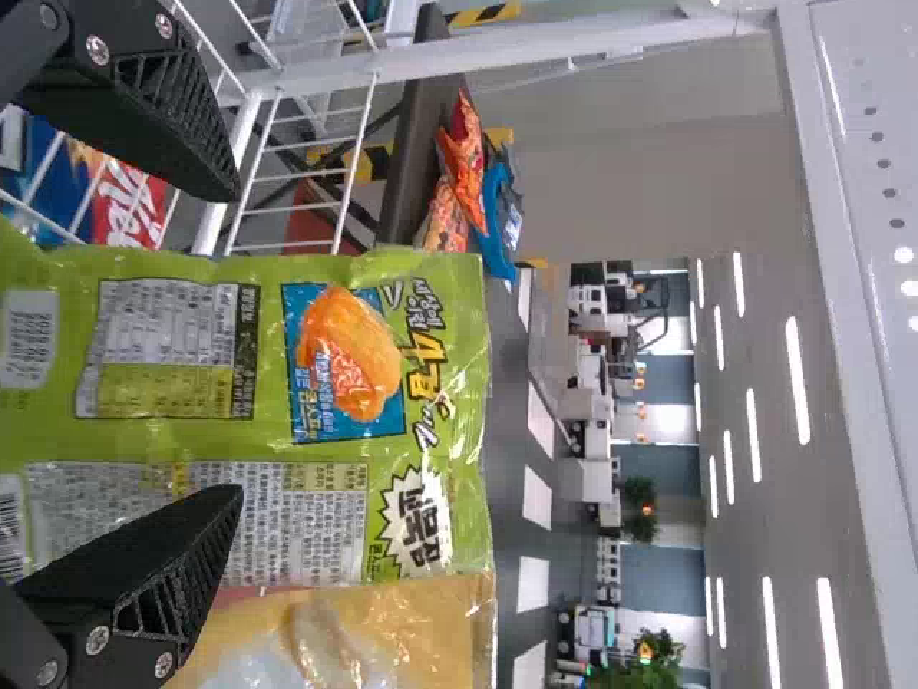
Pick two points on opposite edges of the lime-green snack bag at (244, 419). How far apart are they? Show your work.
Real span ≈ 13.5 cm
Endpoints: (241, 582), (248, 257)
Apparent span = √((248 - 241)² + (582 - 257)²) = 325 px
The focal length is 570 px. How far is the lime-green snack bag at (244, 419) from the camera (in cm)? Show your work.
Depth = focal length · real span / apparent span = 570 · 13.5 / 325 = 23.7 cm
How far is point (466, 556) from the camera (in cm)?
24.6
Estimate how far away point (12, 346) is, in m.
0.216
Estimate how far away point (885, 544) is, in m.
0.196
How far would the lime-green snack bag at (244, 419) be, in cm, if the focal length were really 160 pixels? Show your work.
Depth = focal length · real span / apparent span = 160 · 13.5 / 325 = 6.6 cm
